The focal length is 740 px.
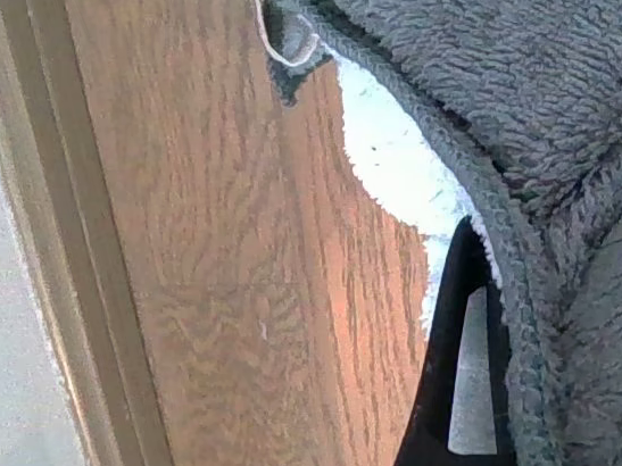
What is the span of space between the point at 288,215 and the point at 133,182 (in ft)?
0.333

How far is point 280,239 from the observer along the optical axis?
0.510 m

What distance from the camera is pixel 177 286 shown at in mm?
542

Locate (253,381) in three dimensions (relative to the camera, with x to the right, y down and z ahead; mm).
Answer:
(-40, 110, 562)

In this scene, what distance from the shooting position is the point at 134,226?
0.530 m

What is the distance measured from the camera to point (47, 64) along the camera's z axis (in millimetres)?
472

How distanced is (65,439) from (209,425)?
4.39 inches

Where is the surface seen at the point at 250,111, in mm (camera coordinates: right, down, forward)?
(-34, -74, 479)

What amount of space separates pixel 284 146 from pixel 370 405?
0.203 metres

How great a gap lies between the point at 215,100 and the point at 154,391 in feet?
0.757

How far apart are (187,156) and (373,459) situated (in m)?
0.265

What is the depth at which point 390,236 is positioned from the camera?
490 millimetres

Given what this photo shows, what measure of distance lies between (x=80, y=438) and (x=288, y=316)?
6.07 inches

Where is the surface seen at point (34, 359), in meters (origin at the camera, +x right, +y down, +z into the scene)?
(-0.160, 0.076, 0.482)

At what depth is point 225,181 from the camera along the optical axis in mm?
501

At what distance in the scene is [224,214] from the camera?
0.511 meters

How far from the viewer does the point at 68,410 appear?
0.509 metres

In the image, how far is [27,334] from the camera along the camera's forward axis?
1.564 feet
